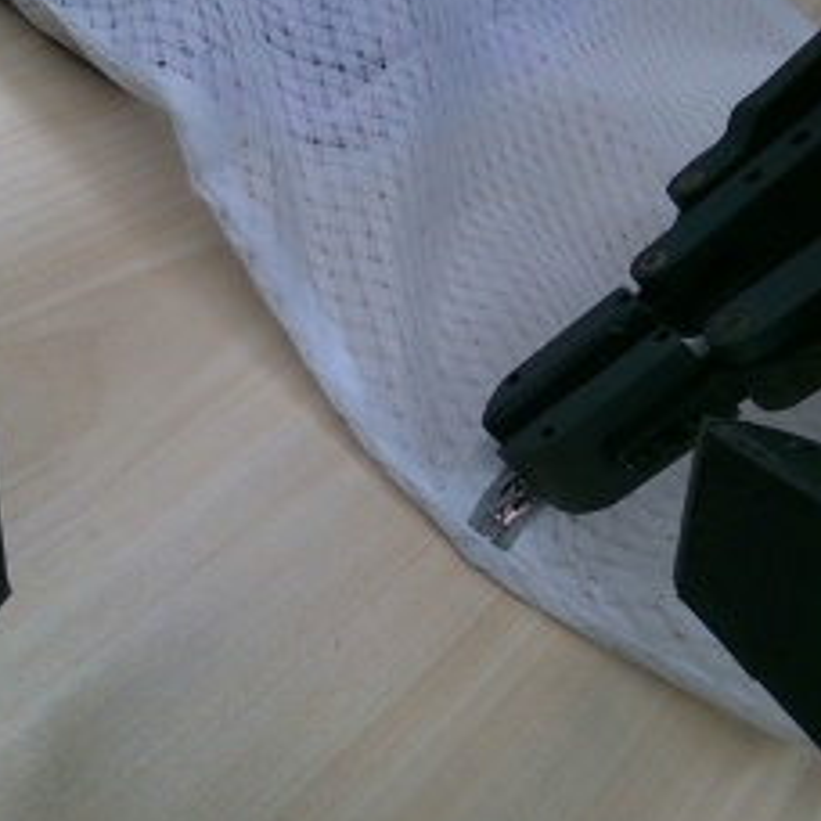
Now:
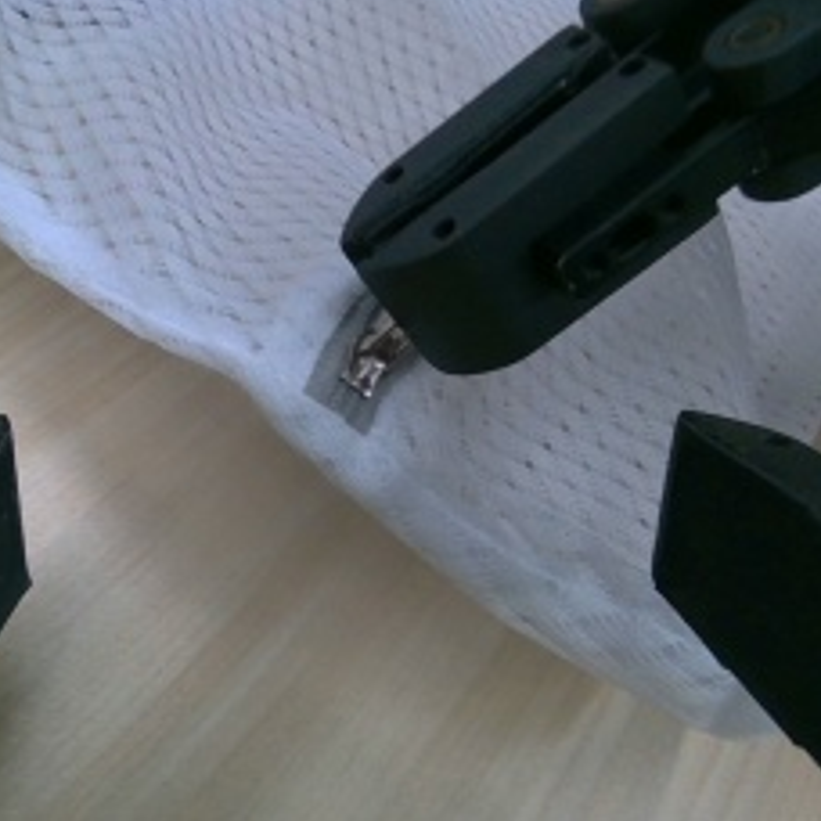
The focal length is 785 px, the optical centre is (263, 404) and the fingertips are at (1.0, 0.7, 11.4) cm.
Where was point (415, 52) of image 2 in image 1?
[602, 153]
